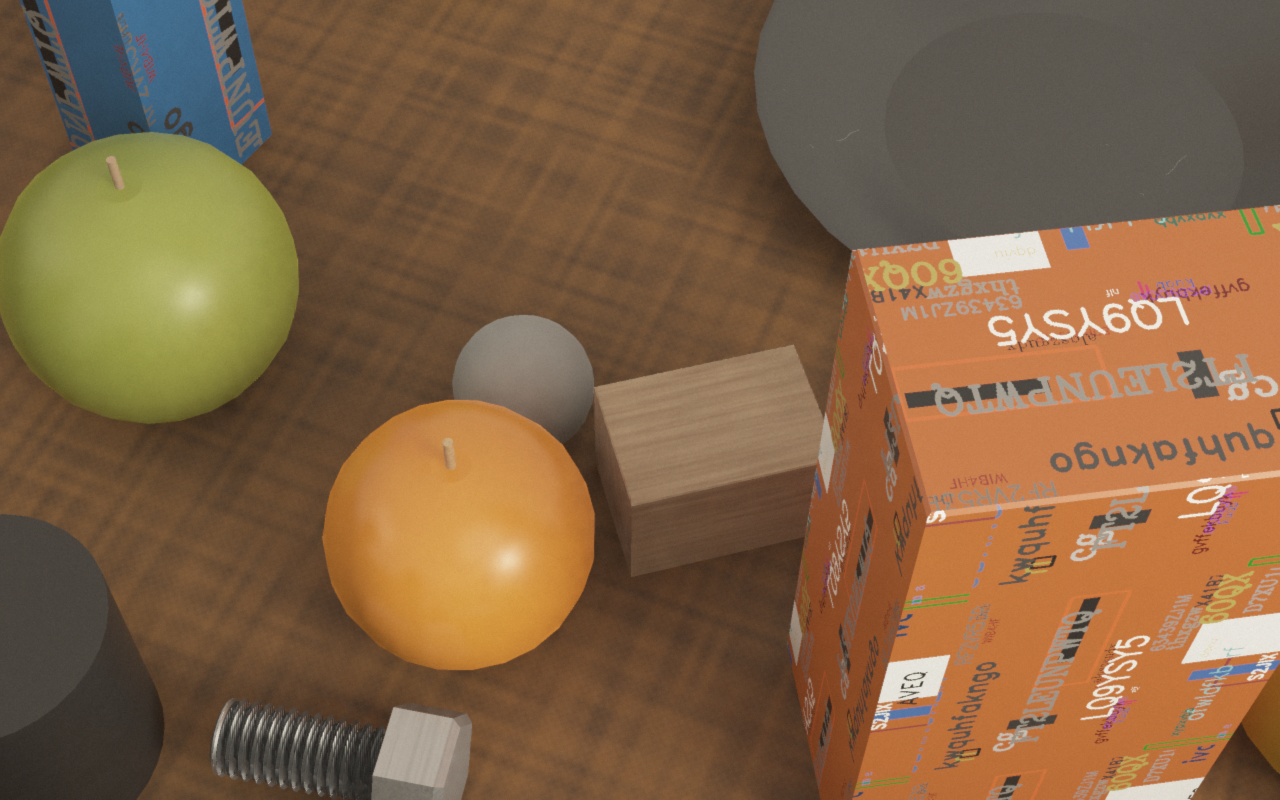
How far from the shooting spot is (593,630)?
0.48 metres

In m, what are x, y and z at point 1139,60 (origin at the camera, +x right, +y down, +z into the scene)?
(0.169, -0.115, 0.603)

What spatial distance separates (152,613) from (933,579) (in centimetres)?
24.2

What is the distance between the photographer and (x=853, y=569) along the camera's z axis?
37.7 centimetres

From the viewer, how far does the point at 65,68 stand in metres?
0.53

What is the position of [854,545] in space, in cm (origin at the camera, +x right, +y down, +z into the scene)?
(4.5, 3.1, 37.3)

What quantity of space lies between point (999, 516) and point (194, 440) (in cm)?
27.8

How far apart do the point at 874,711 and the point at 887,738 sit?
0.01m

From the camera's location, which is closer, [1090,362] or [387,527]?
[1090,362]

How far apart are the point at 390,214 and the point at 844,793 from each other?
24.7 cm

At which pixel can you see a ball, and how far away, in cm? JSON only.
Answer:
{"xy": [528, 372], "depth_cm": 48.2}

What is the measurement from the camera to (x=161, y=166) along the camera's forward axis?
1.559 feet

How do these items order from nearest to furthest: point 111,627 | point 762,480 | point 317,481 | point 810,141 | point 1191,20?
1. point 111,627
2. point 762,480
3. point 317,481
4. point 810,141
5. point 1191,20

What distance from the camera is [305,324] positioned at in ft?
1.77

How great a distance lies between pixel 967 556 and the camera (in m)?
0.32

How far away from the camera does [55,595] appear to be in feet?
1.35

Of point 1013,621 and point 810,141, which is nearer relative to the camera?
point 1013,621

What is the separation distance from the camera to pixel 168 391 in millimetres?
477
